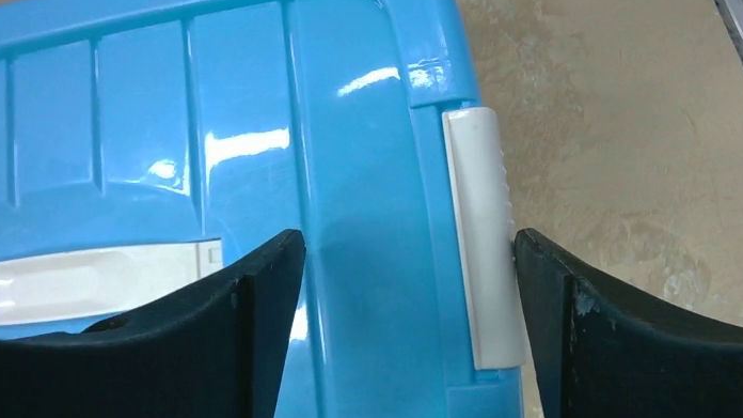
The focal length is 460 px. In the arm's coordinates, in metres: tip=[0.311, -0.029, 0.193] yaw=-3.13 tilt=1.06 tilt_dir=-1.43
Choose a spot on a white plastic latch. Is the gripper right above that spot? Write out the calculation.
White plastic latch: at (485, 225)
Spot straight below the gripper: (408, 238)
Offset right in the image ≈ 0.025 m
Offset up in the image ≈ 0.005 m
Image right, in the arm's axes = (cos(yaw), sin(yaw)) = (cos(-3.13), sin(-3.13)) = (-1.000, -0.012)
Image up, in the arm's axes = (-sin(yaw), cos(yaw)) = (0.012, -1.000)
Move = offset right * image right + offset up * image up = 0.025 * (-1.000, -0.012) + 0.005 * (0.012, -1.000) = (-0.025, -0.005) m
Target = tip + move = (0.311, -0.029) + (-0.025, -0.005) = (0.286, -0.034) m
Distance to move = sqrt((-0.025)^2 + (-0.005)^2) = 0.025 m
Lined up (within 0.02 m)? 0.025 >= 0.02, so no
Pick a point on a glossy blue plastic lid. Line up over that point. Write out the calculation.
Glossy blue plastic lid: at (202, 97)
Spot straight below the gripper: (408, 238)
Offset right in the image ≈ -0.077 m
Offset up in the image ≈ 0.052 m
Image right, in the arm's axes = (cos(yaw), sin(yaw)) = (cos(-3.13), sin(-3.13)) = (-1.000, -0.012)
Image up, in the arm's axes = (-sin(yaw), cos(yaw)) = (0.012, -1.000)
Move = offset right * image right + offset up * image up = -0.077 * (-1.000, -0.012) + 0.052 * (0.012, -1.000) = (0.078, -0.051) m
Target = tip + move = (0.311, -0.029) + (0.078, -0.051) = (0.389, -0.080) m
Distance to move = sqrt(0.078^2 + (-0.051)^2) = 0.093 m
Lined up already (within 0.02 m)? 0.093 >= 0.02, so no
